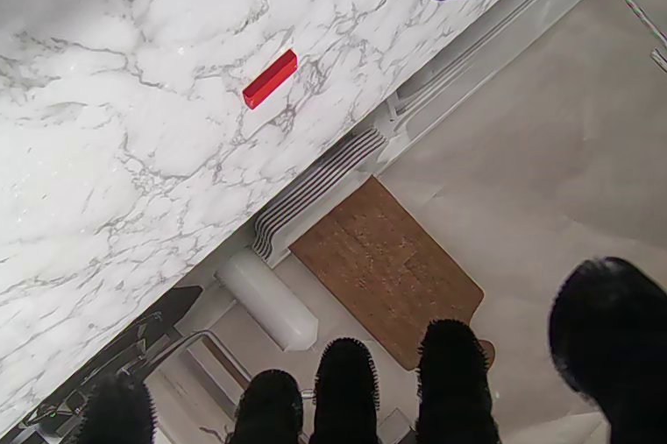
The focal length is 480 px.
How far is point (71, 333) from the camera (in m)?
0.437
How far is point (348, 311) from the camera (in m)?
0.672
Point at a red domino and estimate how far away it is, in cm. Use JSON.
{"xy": [259, 88], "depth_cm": 31.9}
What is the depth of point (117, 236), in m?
0.344
